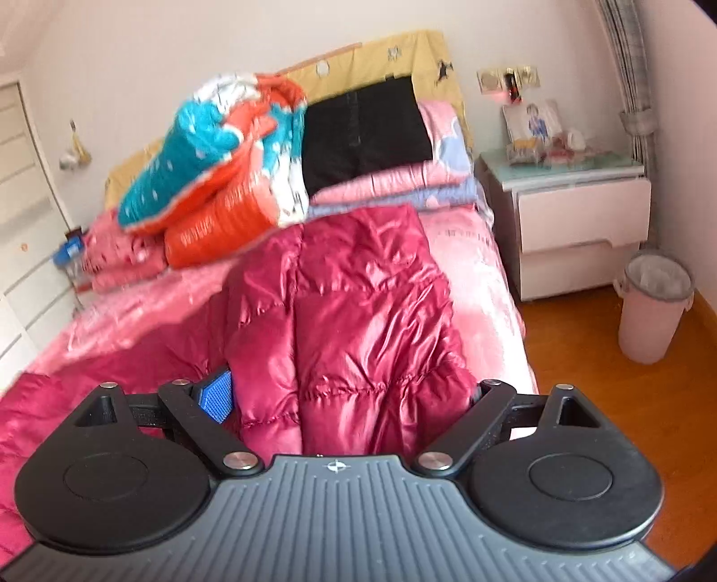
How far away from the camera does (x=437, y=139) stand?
0.819 m

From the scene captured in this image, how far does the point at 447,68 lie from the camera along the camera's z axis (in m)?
0.943

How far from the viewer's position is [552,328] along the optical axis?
96.1 cm

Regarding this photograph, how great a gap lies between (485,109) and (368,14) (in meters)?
0.588

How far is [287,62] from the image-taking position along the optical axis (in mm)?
1108

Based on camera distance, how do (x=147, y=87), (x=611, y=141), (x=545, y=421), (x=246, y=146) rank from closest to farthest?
(x=545, y=421)
(x=246, y=146)
(x=611, y=141)
(x=147, y=87)

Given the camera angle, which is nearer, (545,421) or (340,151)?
(545,421)

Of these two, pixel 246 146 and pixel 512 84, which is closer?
pixel 246 146

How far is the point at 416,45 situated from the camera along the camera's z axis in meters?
0.948

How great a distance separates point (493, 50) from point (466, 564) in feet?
4.578

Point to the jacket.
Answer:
(354, 323)

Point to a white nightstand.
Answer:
[578, 224]

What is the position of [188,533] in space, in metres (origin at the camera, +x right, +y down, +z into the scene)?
(-0.025, 0.038, 0.037)

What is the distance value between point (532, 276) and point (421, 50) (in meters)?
0.893

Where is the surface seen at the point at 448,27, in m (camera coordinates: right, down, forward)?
(0.366, -0.988, 0.910)

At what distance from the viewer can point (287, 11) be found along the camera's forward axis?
3.199 feet

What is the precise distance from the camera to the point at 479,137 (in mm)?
1123

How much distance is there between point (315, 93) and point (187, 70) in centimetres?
70.4

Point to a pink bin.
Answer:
(654, 305)

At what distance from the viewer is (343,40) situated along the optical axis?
1021 mm
